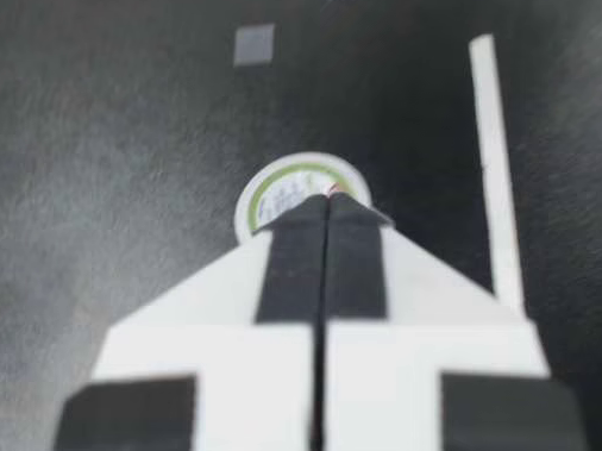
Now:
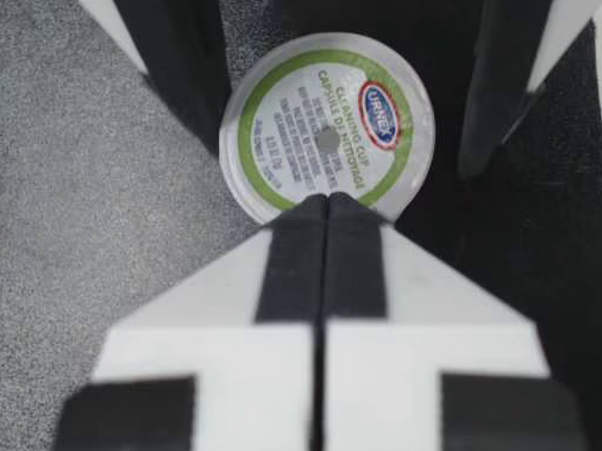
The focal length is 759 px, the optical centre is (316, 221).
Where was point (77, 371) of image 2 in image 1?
hidden
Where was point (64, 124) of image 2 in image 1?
[128, 224]
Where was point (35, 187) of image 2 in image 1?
[105, 266]
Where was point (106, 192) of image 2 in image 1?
[155, 268]
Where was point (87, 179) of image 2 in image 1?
[142, 260]
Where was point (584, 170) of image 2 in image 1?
[479, 250]
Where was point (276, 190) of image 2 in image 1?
hidden
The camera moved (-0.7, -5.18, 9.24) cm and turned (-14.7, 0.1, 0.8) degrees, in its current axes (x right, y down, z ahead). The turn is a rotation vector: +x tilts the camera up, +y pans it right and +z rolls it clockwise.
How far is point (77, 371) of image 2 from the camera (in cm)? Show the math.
In image 1: hidden, so can't triangulate
Estimated depth ≈ 21.0 cm
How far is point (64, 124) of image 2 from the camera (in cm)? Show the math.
In image 1: (128, 224)
Lens distortion: small
With the camera's turn undone = (128, 224) rotated by (14.7, -0.1, -0.8) degrees = (119, 28)
Shift in y = 28 - 124 = -96 px
Pixels from centre = 28 - 221 = -193 px
Depth = (focal length * move down - pixels from centre * move ahead) / shift = (759 * (-5.18) - (-193) * 9.24) / (-96) = (-3931.62 - (-1783.32)) / (-96) = -2148.3 / (-96) = 22.4 cm
